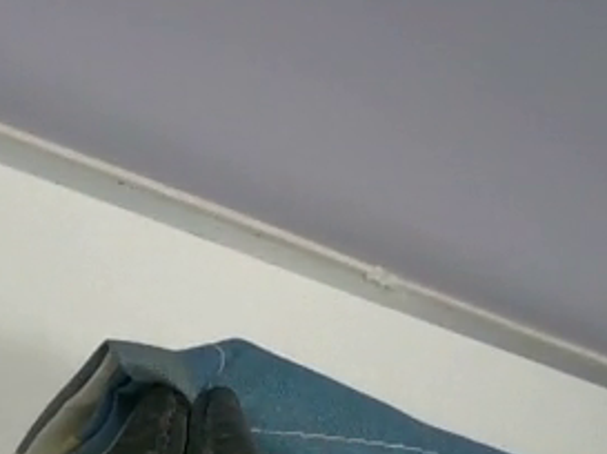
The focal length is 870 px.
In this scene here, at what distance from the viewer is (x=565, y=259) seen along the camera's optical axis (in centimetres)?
66.0

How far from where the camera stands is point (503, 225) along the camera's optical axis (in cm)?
63.2

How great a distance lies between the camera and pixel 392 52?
1.671ft

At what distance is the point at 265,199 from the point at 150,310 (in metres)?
0.13

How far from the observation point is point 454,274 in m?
0.68

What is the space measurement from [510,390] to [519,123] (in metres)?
0.22

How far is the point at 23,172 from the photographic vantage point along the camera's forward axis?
21.51 inches

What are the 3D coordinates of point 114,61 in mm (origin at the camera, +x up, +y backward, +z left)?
(99, -527, 115)

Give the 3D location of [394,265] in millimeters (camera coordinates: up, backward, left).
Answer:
(-31, -677, -69)

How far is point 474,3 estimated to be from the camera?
0.48 metres

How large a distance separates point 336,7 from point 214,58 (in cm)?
8.1

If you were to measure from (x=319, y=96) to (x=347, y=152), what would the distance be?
0.05m

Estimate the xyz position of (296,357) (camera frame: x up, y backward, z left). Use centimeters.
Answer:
(-8.8, -58.1, 0.5)

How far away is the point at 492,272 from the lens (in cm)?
67.9

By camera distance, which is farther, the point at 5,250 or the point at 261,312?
the point at 261,312

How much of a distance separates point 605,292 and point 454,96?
0.817 ft

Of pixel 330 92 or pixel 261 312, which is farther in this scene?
pixel 261 312

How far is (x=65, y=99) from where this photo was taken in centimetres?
55.3

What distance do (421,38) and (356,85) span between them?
50 mm

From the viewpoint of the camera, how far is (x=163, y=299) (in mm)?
550
